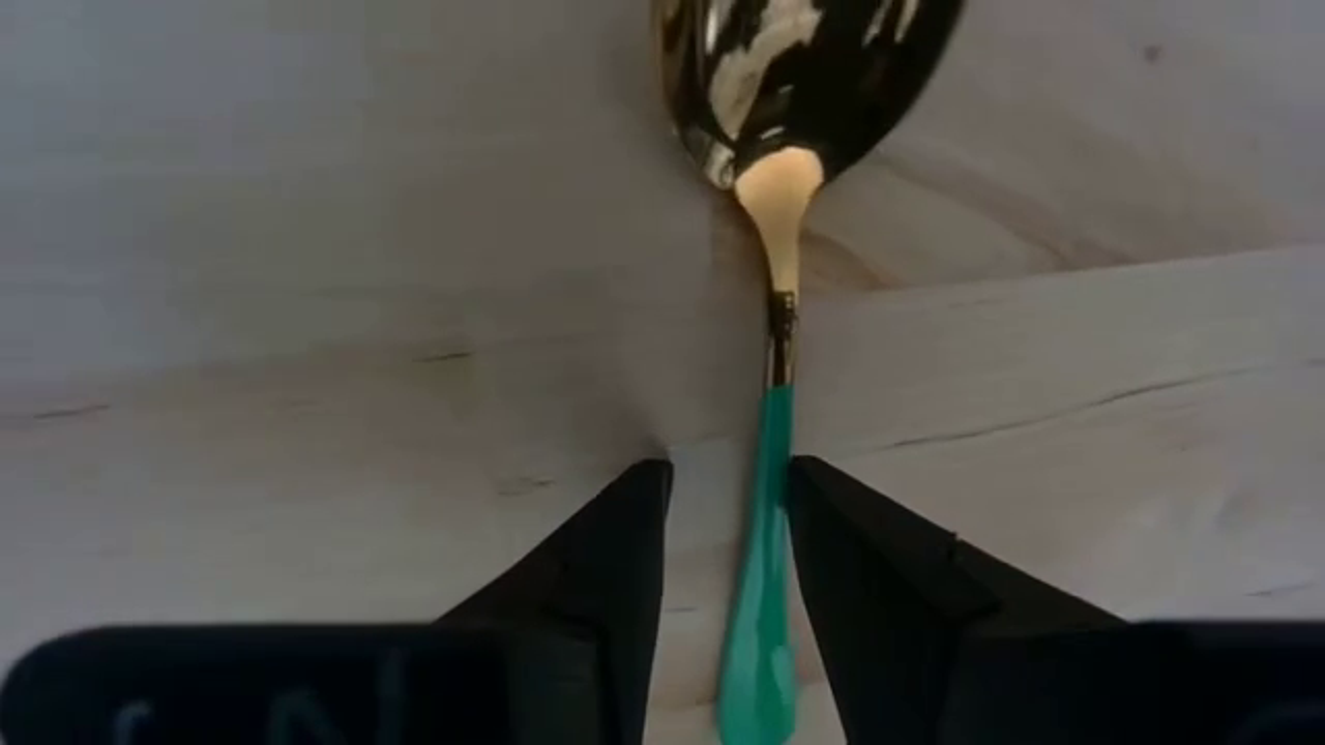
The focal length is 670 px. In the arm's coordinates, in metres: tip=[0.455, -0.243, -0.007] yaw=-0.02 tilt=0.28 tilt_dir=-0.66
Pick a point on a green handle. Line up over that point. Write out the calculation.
Green handle: at (760, 570)
Spot straight below the gripper: (729, 495)
Gap right in the image ≈ 0.001 m
Gap up in the image ≈ -0.005 m
Image right, in the arm's axes = (cos(yaw), sin(yaw)) = (cos(-0.02), sin(-0.02)) = (1.000, -0.020)
Image up, in the arm's axes = (-sin(yaw), cos(yaw)) = (0.020, 1.000)
Move = gap right * image right + gap up * image up = 0.001 * (1.000, -0.020) + (-0.005) * (0.020, 1.000) = (0.001, -0.005) m
New position = tip + move = (0.455, -0.243) + (0.001, -0.005) = (0.456, -0.248) m
Length of the move = sqrt(0.001^2 + (-0.005)^2) = 0.005 m
Lined up already (within 0.02 m)? 0.005 < 0.02, so yes
